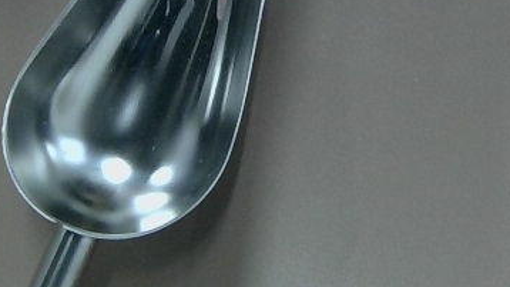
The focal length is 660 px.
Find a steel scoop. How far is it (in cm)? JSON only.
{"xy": [137, 93], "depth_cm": 29.8}
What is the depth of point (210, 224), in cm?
31.7
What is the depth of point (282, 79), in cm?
32.2
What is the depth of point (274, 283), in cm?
31.5
